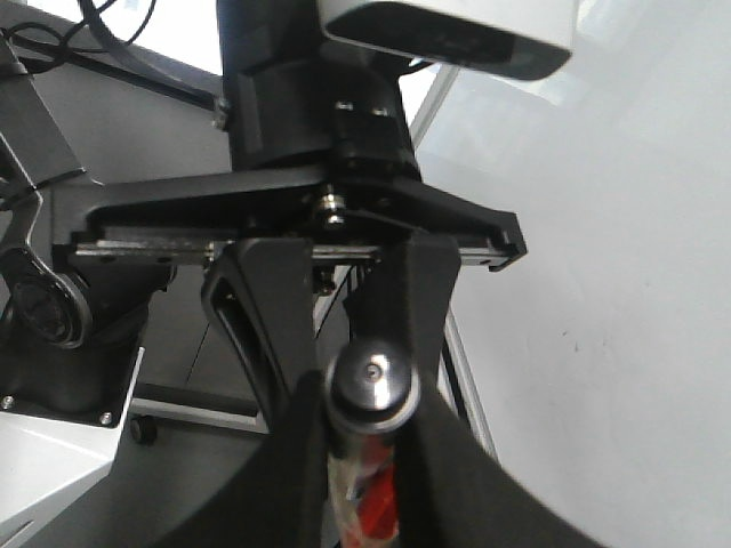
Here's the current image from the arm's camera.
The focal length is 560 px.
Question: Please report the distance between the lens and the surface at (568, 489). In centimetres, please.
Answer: 39.0 cm or so.

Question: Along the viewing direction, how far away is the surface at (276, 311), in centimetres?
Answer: I'd say 14.7 cm.

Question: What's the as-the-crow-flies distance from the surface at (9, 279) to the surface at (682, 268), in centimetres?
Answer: 43.2 cm

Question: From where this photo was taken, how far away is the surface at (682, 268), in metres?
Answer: That's 0.353 m.

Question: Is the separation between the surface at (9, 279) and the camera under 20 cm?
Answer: No

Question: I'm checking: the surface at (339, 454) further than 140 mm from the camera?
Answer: No

